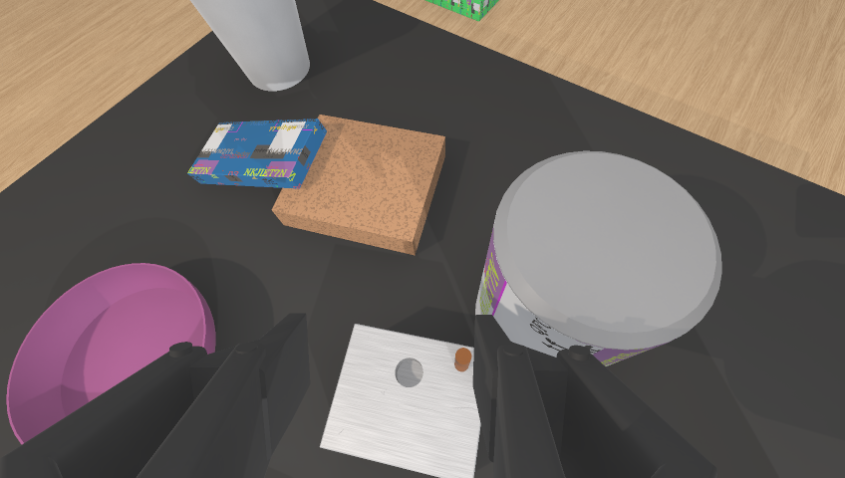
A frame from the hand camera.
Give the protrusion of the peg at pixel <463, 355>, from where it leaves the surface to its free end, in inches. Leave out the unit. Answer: 1
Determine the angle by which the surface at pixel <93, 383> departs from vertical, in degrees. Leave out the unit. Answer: 90
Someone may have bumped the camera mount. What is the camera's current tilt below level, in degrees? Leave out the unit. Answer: 64
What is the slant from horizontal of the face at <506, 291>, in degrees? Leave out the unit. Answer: 89
